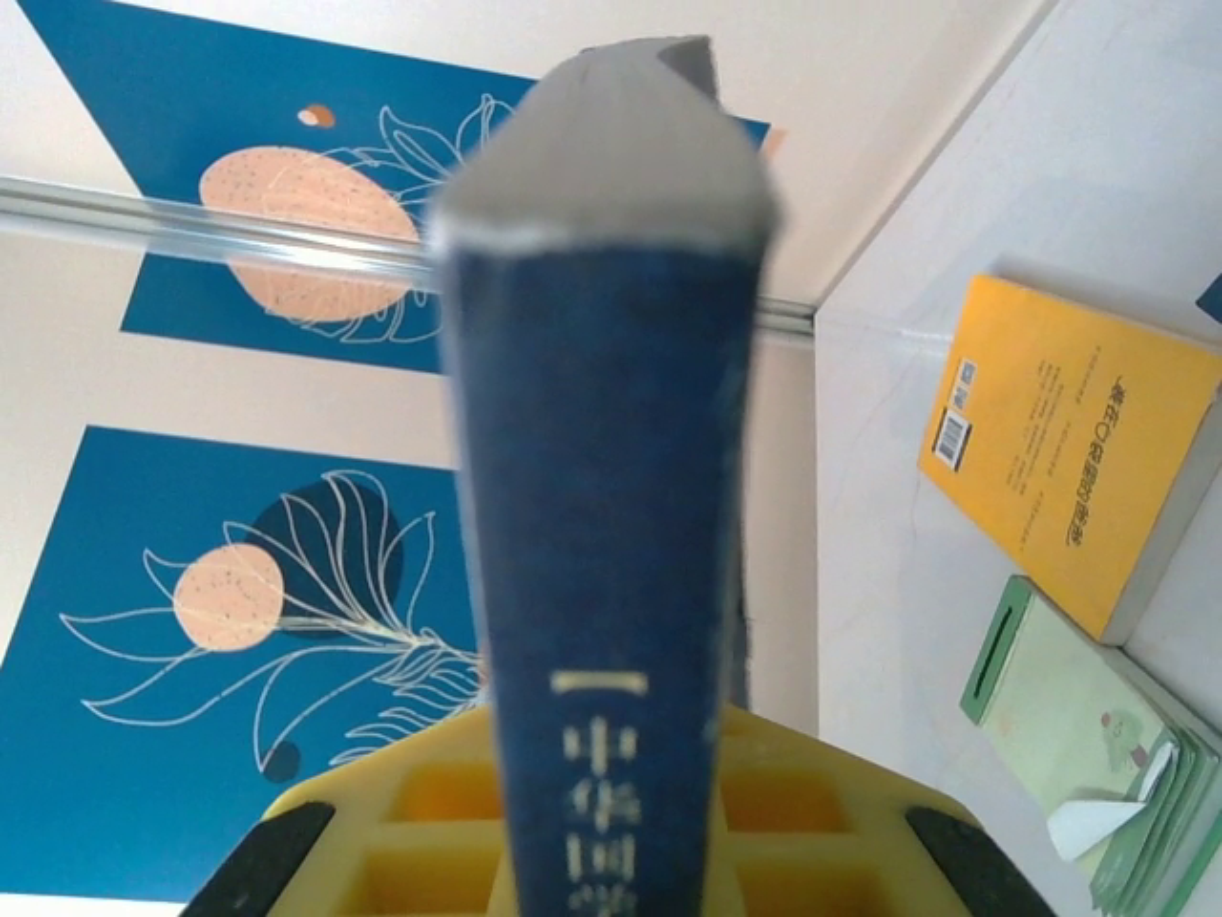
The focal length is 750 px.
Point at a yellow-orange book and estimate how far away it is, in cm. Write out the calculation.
Position in the image: (1075, 430)
Edge pixels: (1029, 575), (1115, 318)
Size in the image = sqrt((1115 - 1029)**2 + (575 - 318)**2) = 271 px
Physical size ~ 14.1 cm
Depth = focal length * physical size / size in the image = 750 * 14.1 / 271 = 39.0 cm
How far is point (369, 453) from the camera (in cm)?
78.2
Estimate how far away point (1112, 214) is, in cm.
39.8
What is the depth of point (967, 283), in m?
0.533
